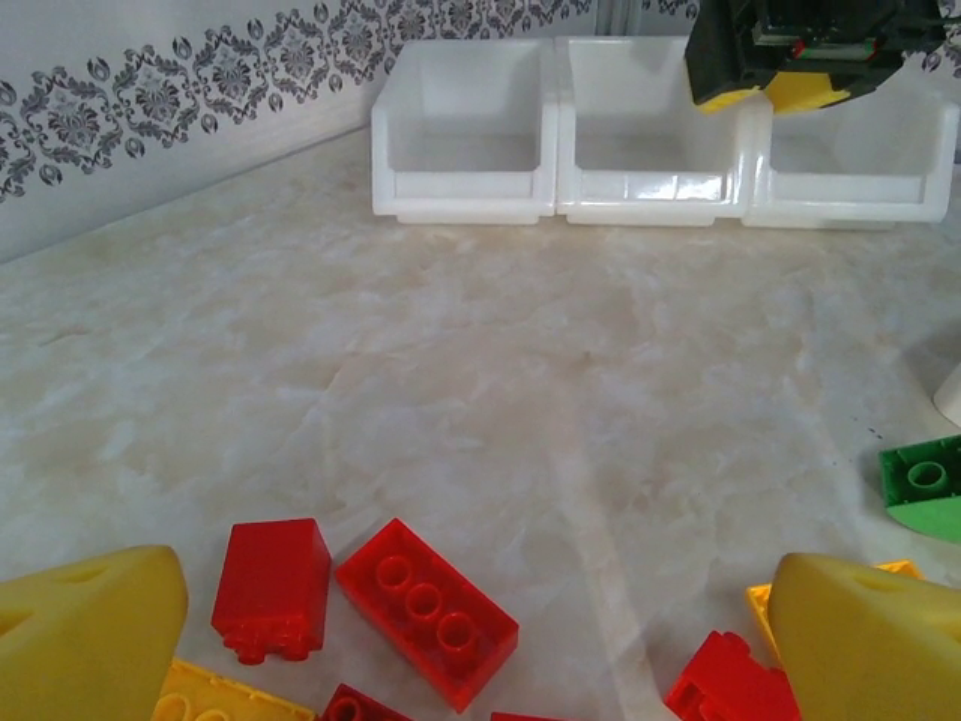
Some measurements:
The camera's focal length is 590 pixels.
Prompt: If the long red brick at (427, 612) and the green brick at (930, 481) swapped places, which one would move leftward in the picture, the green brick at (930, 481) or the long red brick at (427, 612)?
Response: the green brick

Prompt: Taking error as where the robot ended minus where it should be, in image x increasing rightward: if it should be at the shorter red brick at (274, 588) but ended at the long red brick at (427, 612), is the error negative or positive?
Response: positive

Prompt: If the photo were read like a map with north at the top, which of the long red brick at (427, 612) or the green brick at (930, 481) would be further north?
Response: the green brick

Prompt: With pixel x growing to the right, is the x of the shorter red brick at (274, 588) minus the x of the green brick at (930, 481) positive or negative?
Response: negative

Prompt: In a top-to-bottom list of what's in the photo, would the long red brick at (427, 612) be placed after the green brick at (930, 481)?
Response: yes

